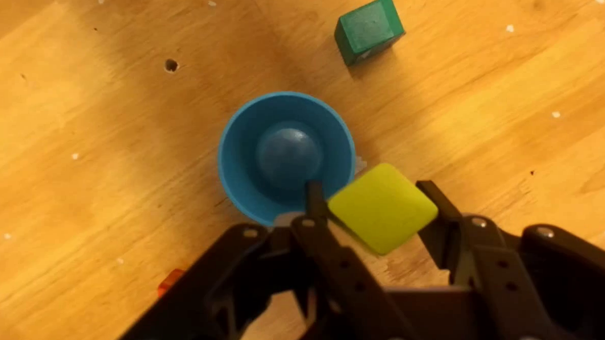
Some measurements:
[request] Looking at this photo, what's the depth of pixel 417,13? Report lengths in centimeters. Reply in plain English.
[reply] The picture puts pixel 417,13 at a depth of 30.8 cm.
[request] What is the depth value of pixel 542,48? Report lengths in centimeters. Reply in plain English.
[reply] The camera is separated from pixel 542,48 by 30.9 cm.
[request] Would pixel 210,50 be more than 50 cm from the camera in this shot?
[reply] nope
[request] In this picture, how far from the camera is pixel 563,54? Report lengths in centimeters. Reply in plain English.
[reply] From the lens, pixel 563,54 is about 30.9 cm away.
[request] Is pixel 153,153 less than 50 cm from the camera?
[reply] yep
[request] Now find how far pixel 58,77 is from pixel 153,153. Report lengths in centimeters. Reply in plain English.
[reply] Measured in 3D, the distance from pixel 153,153 to pixel 58,77 is 9.8 cm.
